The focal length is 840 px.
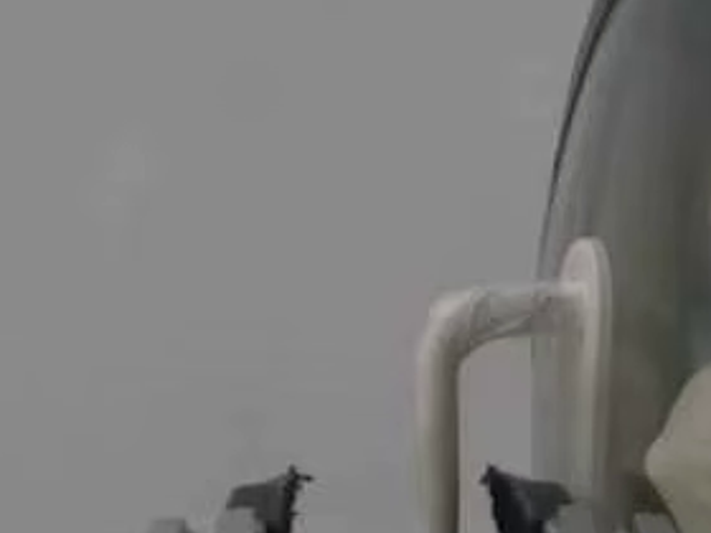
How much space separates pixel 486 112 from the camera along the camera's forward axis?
1.782 feet

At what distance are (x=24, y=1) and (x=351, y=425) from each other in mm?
346

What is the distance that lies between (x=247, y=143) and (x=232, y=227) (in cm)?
5.5

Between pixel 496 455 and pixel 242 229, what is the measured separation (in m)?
0.216

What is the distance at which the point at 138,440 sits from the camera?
51.8 centimetres

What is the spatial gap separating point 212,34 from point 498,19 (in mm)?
187

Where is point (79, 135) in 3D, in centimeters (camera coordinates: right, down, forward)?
(-17.6, -8.3, 53.7)

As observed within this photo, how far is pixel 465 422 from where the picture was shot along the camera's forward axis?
53.1 cm

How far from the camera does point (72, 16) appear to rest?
54.6 cm

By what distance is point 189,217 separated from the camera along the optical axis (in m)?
0.533

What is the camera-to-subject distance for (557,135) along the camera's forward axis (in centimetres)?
54.2

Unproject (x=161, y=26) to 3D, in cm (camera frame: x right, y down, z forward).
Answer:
(-12.6, -15.5, 54.6)

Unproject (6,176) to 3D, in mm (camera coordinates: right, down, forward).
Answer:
(-222, -57, 532)

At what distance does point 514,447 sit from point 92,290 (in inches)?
11.22

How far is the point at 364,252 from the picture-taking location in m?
0.533

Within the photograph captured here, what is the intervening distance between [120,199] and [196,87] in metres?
0.087

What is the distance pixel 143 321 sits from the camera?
52.5cm

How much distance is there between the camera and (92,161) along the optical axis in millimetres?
535
